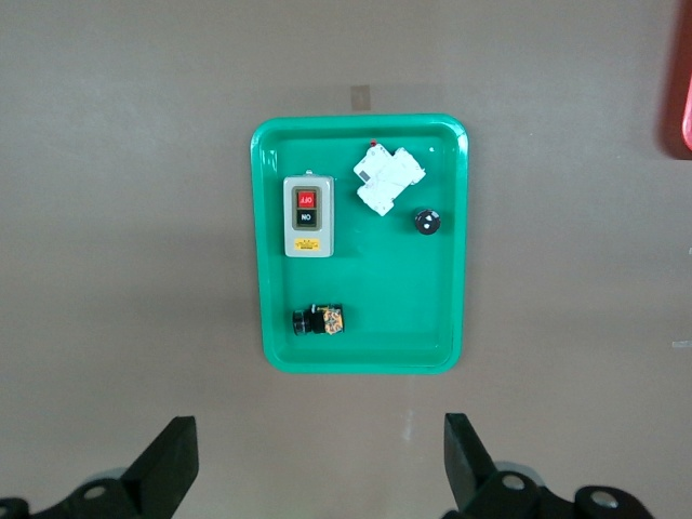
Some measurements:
Estimate depth: point column 307, row 402. Use millimeters. Digits only. Answer: 610
point column 637, row 221 or point column 513, row 475 nearer to camera Answer: point column 513, row 475
How long would a straight line from point column 17, row 207 to point column 484, row 241 be (millimeters)? Digits only. Answer: 637
I'd like the distance from the camera to point column 484, row 241. Use millimeters. Digits only. Answer: 544
Give me the depth of point column 522, row 414. Use millimeters. Digits only. Answer: 594
Is point column 185, row 351 less than 300 mm out from the lens? Answer yes or no. Answer: No
How far from the camera would you say point column 17, row 207 is (millimeters)? Digits only. Answer: 573
